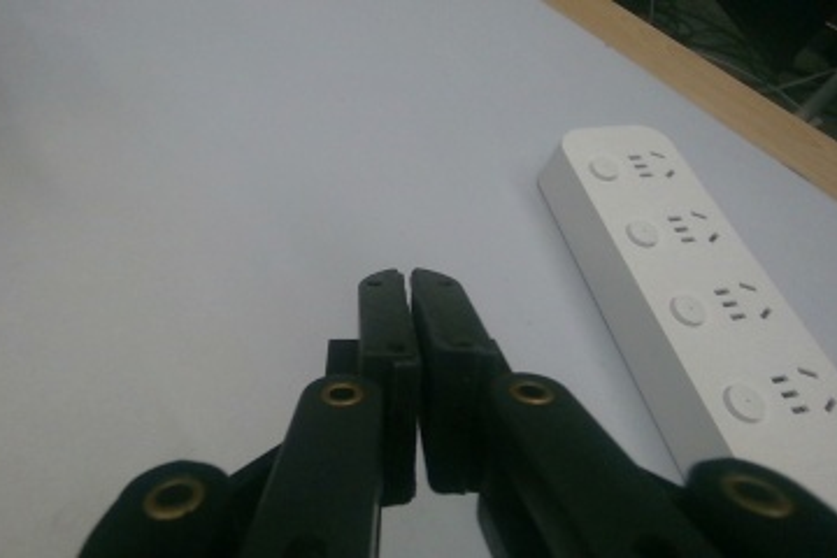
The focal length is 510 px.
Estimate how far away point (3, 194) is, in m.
0.253
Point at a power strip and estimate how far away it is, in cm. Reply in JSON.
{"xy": [740, 380], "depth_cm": 20.1}
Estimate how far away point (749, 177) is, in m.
0.312
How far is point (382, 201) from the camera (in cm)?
27.4
